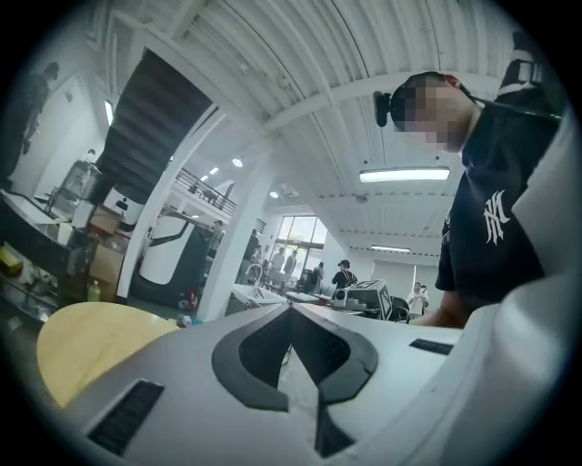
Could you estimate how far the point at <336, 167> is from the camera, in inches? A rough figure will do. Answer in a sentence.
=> The range from the camera to the point at <336, 167> is 80 inches.
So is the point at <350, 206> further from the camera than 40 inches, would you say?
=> Yes.
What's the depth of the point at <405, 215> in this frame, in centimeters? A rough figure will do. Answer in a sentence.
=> The point at <405, 215> sits 250 centimeters from the camera.
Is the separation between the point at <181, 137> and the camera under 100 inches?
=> Yes.
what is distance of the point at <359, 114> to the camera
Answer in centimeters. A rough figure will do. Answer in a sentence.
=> The range from the camera to the point at <359, 114> is 116 centimeters.
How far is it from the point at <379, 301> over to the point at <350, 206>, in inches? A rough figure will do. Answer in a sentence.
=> The segment joining the point at <379, 301> and the point at <350, 206> has a length of 111 inches.
